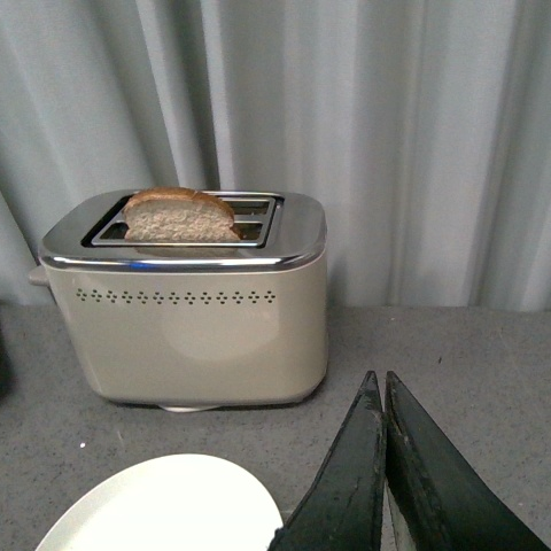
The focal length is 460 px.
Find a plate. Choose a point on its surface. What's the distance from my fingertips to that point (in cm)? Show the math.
Where the fingertips would meet: pixel (367, 383), depth ≈ 10.0 cm
Plate: pixel (186, 502), depth ≈ 37.7 cm
Forward = object depth - fingertip depth = 37.7 - 10.0 = 27.7 cm
Right of the fingertips ≈ -12.8 cm
Down from the fingertips ≈ 16.1 cm
Total distance = sqrt(forward^2 + right^2 + down^2) = sqrt(27.7^2 + (-12.8)^2 + 16.1^2) = 34.5 cm
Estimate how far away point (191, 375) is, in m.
0.430
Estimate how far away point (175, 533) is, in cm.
35.6
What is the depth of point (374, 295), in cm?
64.4
